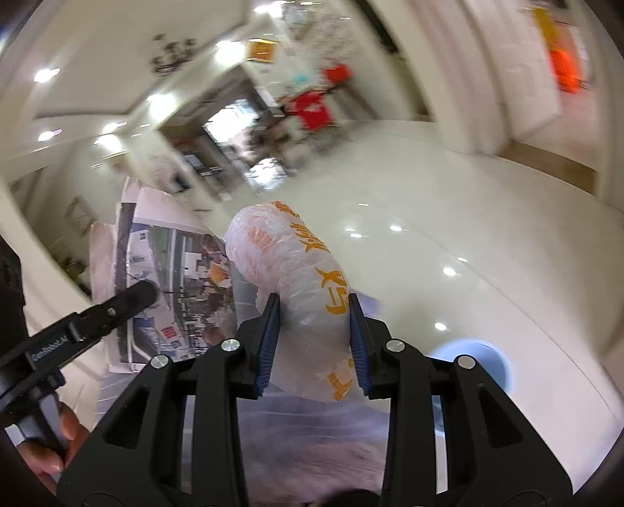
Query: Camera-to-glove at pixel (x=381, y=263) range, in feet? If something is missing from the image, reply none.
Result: none
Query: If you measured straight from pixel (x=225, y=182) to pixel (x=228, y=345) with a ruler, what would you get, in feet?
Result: 16.7 feet
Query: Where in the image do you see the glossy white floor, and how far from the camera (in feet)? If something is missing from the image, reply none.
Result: (x=467, y=218), 3.3 feet
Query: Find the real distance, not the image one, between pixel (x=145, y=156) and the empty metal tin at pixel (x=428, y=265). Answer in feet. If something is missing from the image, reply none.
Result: none
